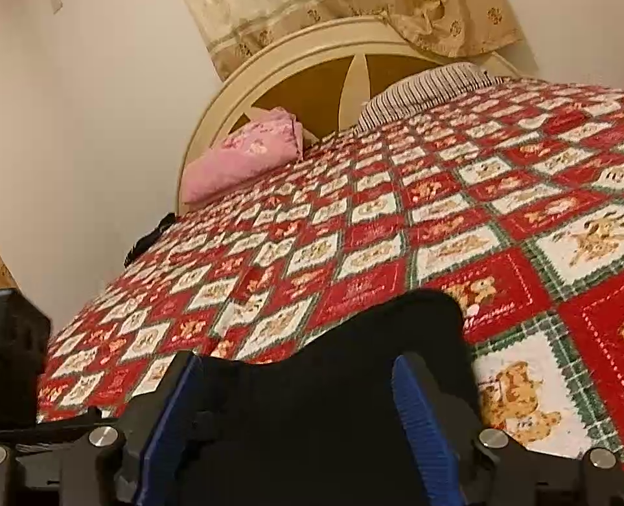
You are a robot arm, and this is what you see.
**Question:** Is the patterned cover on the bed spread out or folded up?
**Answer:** Spread out

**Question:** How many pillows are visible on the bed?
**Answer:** There are two pillows visible on the bed.

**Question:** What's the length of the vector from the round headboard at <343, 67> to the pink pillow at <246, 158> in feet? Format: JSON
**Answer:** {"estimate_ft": 2.2}

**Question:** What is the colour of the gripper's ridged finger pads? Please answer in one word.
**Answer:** Blue

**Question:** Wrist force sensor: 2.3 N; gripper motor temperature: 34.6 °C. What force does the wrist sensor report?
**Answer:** The wrist sensor reports a force of 2.3 N.

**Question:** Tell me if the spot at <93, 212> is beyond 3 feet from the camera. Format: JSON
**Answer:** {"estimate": true}

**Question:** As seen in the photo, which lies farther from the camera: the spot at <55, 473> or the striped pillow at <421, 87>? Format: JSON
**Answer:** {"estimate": "striped pillow at <421, 87>"}

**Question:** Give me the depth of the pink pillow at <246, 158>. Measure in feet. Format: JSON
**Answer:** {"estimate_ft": 5.3}

